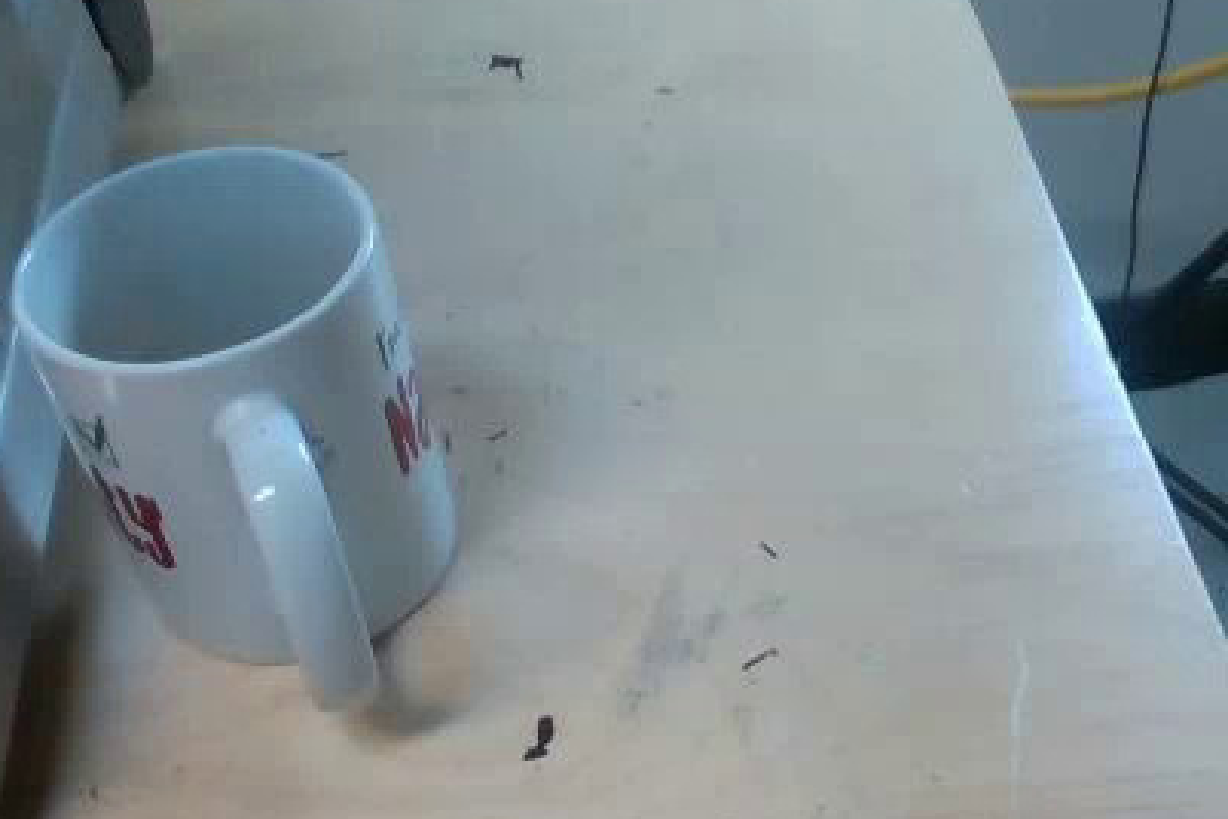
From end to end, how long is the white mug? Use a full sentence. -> The longest visible dimension of the white mug is 13.9 cm.
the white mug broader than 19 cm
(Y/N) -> N.
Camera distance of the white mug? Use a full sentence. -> The white mug is at a depth of 46.5 cm.
